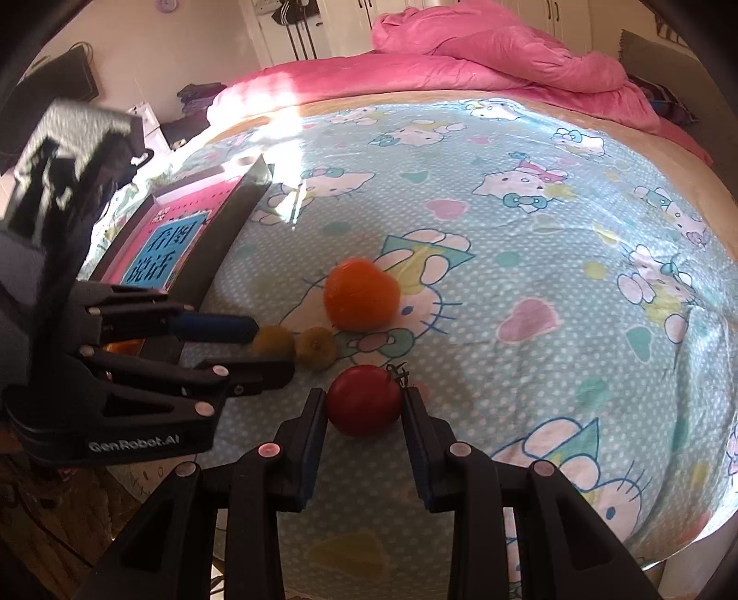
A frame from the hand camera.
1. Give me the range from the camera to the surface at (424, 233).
I'd estimate 193 mm.
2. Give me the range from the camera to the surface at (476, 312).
I'd estimate 150 mm.
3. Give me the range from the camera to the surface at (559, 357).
I'd estimate 119 mm.
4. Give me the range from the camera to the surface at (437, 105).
I'd estimate 365 mm.
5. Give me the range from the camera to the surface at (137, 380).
I'd estimate 79 mm.
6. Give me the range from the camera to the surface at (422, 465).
I'd estimate 75 mm.
